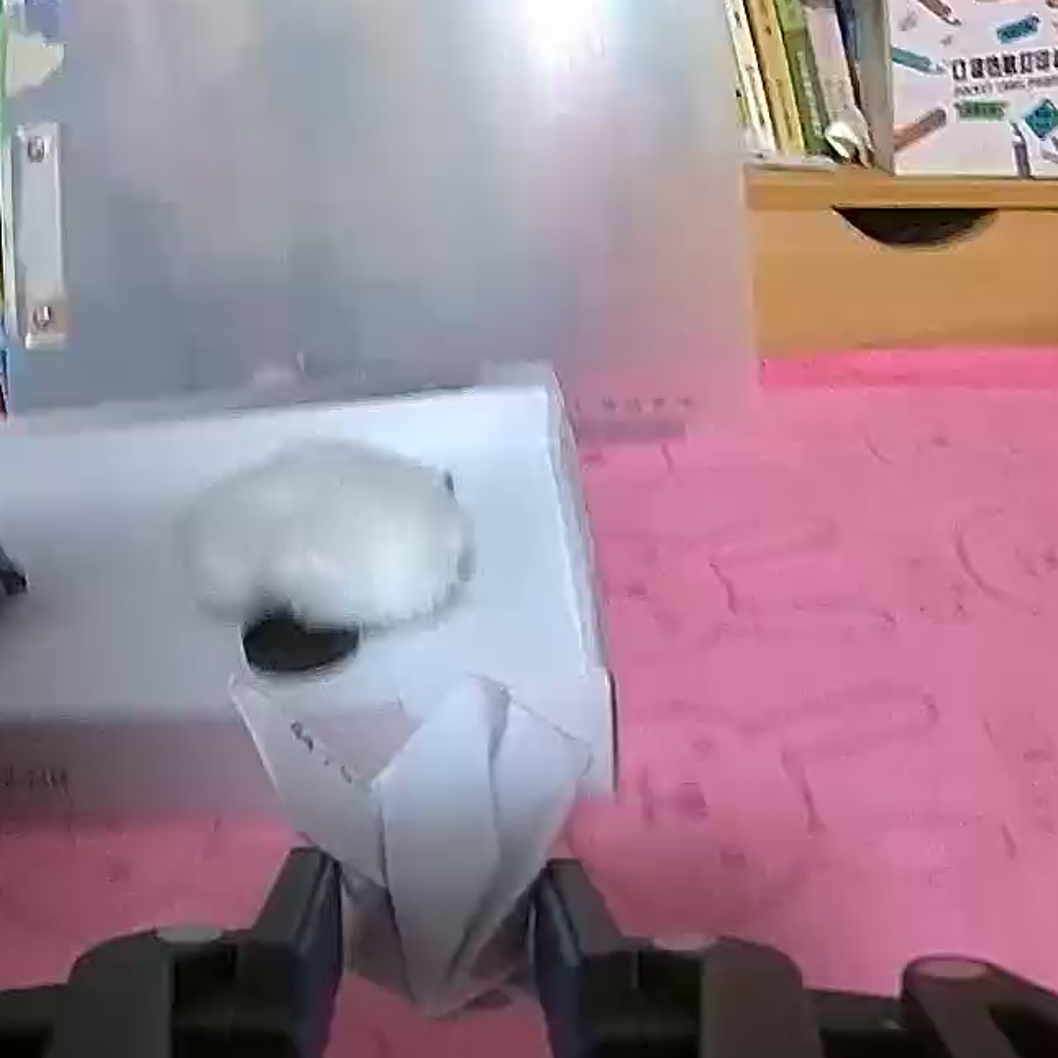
<question>With x growing to the right, is centre_x minus the white fluff ball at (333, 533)'s x less than zero?</question>
<answer>No</answer>
<question>Is the white fluff ball closer to the image's left edge than to its right edge?</question>
<answer>Yes</answer>
